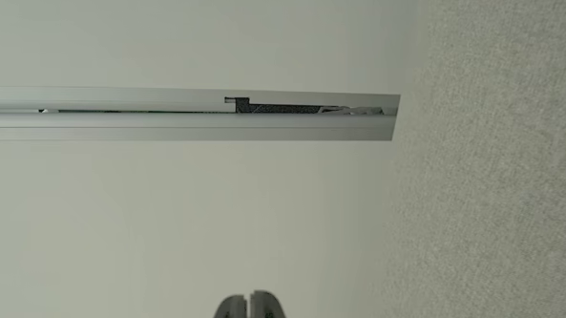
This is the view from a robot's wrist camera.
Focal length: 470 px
The range from the camera to point (71, 126) is forty-nine centimetres.
The range from the camera to point (231, 218) is fifty-five centimetres.
The range from the camera to point (17, 56) is forty-seven centimetres.
The range from the camera to point (84, 215) is fifty-two centimetres.
